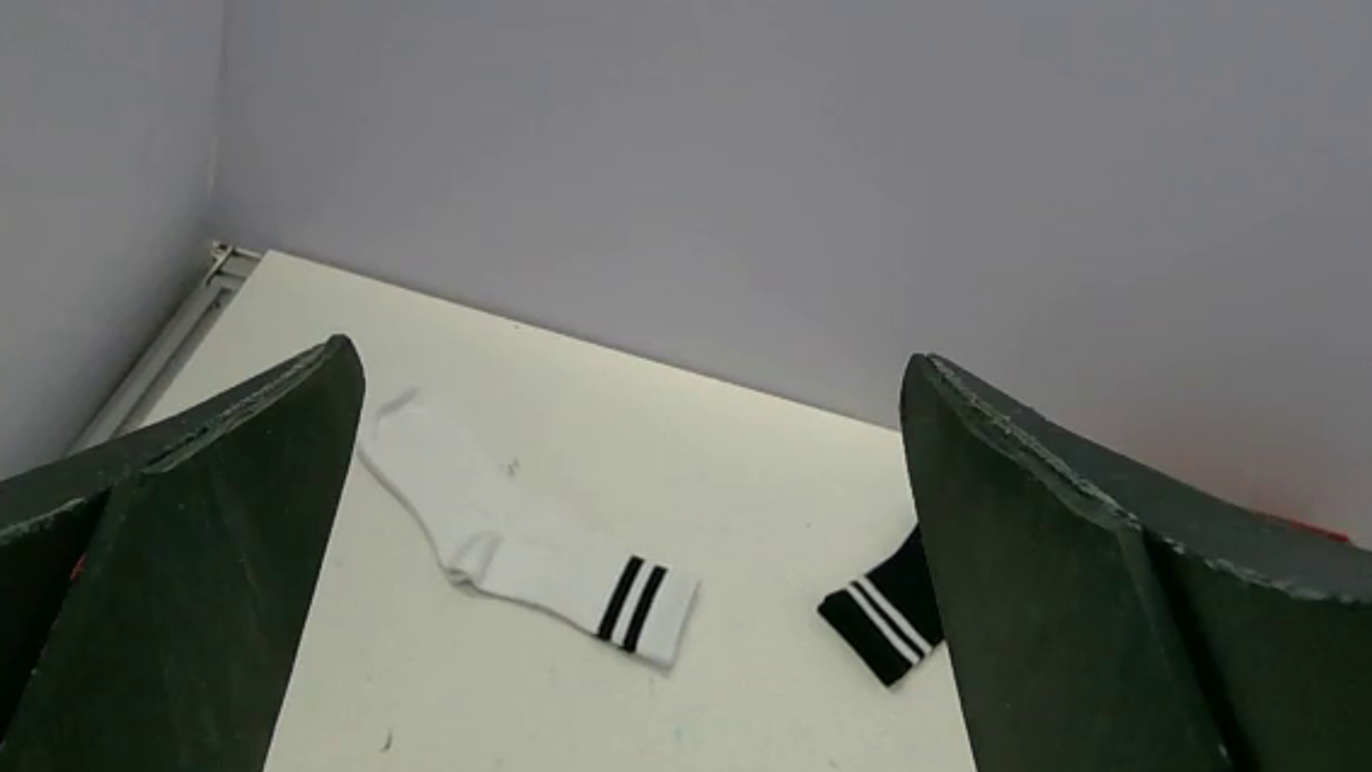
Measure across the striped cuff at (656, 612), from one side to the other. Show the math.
Actual size ~ 5.1 cm
Edges: (612, 595), (682, 623)
Size in pixels = sqrt((682 - 612)**2 + (623 - 595)**2) = 75 px
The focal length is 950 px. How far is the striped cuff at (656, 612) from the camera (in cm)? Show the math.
Distance from the camera = focal length * actual size / size in pixels = 950 * 5.1 / 75 = 64.6 cm
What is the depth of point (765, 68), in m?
0.70
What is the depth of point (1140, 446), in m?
0.88
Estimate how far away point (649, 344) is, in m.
0.85
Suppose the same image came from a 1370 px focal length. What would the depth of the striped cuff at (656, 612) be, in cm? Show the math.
Distance from the camera = focal length * actual size / size in pixels = 1370 * 5.1 / 75 = 93.2 cm
